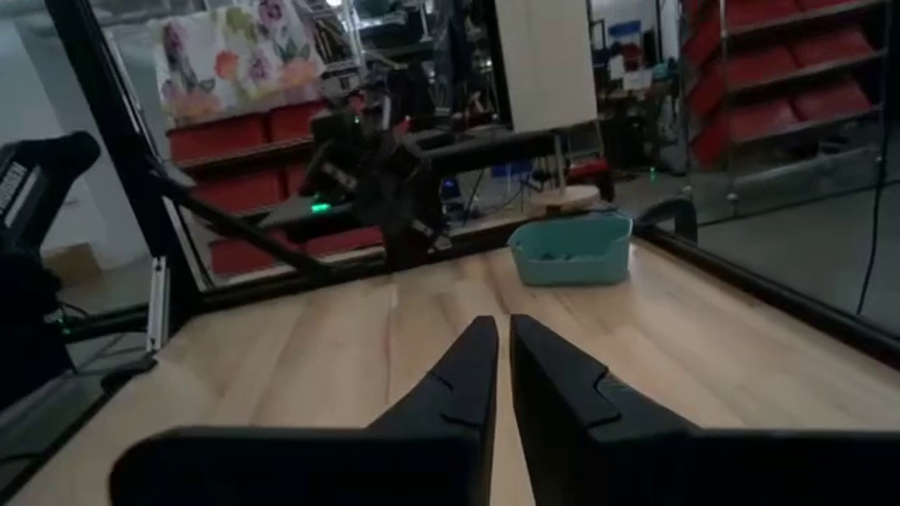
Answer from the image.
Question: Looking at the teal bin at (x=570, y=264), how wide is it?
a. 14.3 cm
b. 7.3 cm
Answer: a. 14.3 cm

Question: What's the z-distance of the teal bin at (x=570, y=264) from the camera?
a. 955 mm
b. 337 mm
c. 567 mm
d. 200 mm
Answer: c. 567 mm

